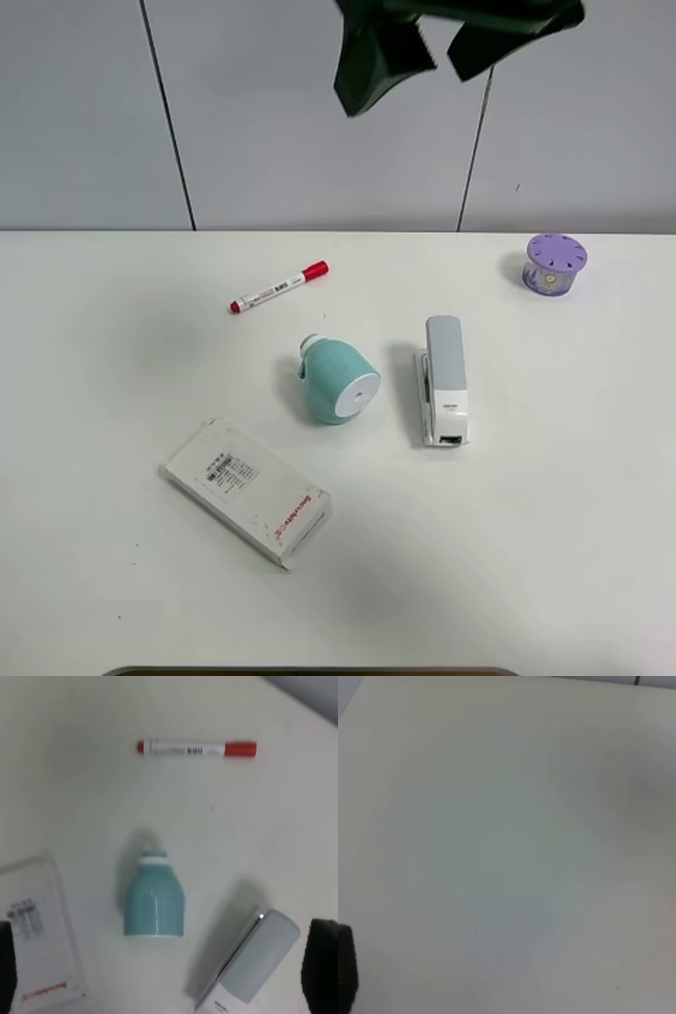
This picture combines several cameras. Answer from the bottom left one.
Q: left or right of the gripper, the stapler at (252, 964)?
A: Right
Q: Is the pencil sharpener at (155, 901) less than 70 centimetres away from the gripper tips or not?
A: Yes
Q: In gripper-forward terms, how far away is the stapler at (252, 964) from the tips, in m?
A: 0.225 metres
